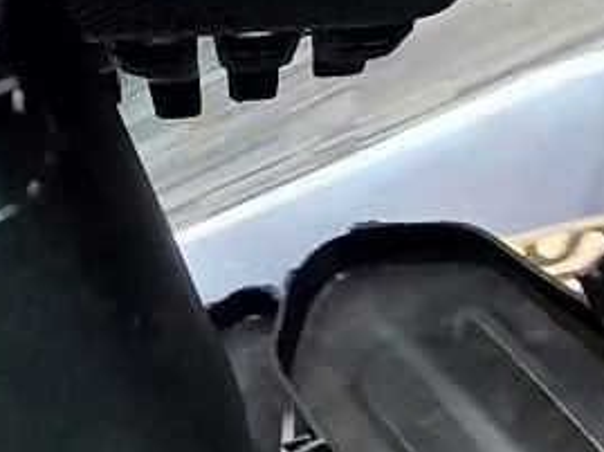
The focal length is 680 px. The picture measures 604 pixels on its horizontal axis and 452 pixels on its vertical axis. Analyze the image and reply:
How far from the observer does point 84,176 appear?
0.196 feet

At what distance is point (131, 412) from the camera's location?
0.068 m

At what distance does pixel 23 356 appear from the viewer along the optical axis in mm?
59

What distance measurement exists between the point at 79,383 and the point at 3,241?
17 mm

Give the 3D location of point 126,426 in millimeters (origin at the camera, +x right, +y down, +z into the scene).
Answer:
(-18, 21, 68)

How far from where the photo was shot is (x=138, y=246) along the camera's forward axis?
67mm

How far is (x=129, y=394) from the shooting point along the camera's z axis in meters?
0.067

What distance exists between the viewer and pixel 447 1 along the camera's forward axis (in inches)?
2.78

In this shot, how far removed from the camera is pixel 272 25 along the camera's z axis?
0.072 m

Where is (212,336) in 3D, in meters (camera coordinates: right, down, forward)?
(-0.011, 0.014, 0.082)

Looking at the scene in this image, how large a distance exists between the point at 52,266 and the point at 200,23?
2.9cm

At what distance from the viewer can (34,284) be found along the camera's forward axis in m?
0.057

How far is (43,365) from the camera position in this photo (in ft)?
0.198

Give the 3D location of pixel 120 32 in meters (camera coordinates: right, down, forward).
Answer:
(-0.019, -0.020, 0.070)
